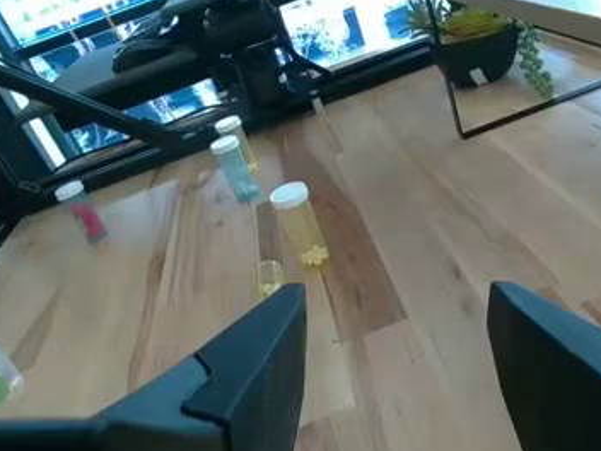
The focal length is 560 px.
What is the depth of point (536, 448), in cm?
8.5
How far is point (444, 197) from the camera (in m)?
0.440
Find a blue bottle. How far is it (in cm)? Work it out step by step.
Position in the image: (227, 146)
Edge pixels: (221, 139), (253, 199)
Apparent span = √((253 − 221)² + (199 − 139)²) = 68 px
True span ≈ 6.7 cm
Depth = focal length × true span / apparent span = 560 × 6.7 / 68 = 55.2 cm
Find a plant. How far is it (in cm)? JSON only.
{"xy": [466, 23], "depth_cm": 61.0}
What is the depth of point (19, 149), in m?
0.732
